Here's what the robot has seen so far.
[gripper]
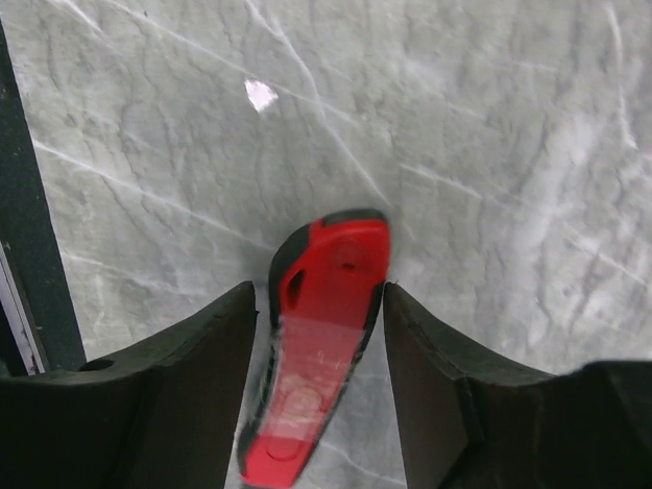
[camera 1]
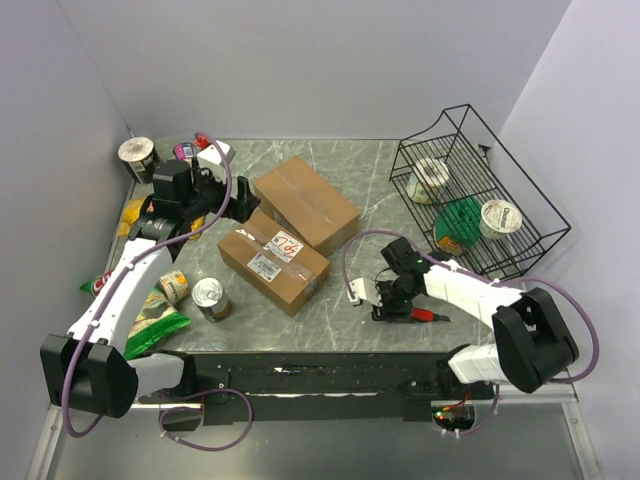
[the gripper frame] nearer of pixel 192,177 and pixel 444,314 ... pixel 192,177
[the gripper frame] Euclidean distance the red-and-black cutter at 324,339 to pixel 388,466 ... 11.1 cm
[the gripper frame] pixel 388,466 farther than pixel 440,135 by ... 8.3 cm
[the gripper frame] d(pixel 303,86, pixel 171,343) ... 8.1 cm
